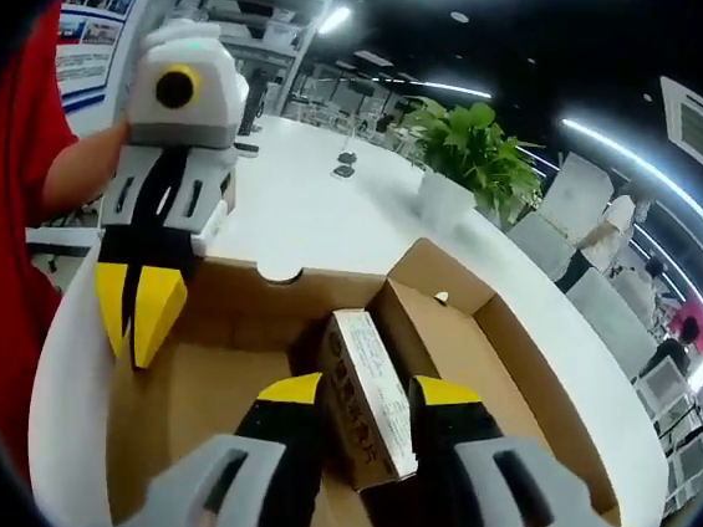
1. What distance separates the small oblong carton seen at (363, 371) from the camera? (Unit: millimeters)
Estimated at 142 mm.
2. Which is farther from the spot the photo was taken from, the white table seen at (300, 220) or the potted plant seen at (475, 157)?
The potted plant is the more distant one.
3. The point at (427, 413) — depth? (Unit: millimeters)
78 mm or so.
